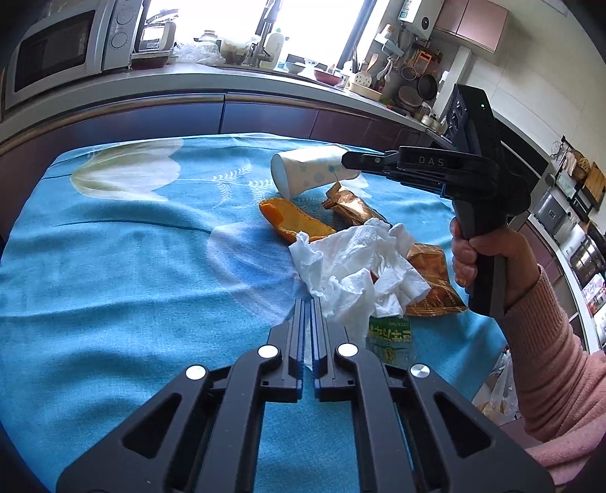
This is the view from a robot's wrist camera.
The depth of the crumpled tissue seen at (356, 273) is 144 mm.
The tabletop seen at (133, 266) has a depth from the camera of 138 mm.
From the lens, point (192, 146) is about 264 mm away.
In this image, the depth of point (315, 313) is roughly 107 mm.
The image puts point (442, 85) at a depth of 1406 mm.
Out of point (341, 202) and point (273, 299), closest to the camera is point (273, 299).
